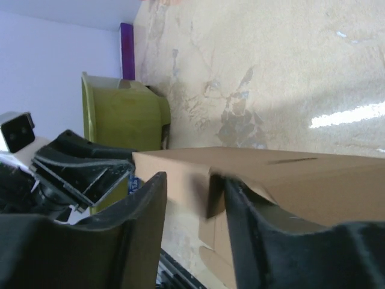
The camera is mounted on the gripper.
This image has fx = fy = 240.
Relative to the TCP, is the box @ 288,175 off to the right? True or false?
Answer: true
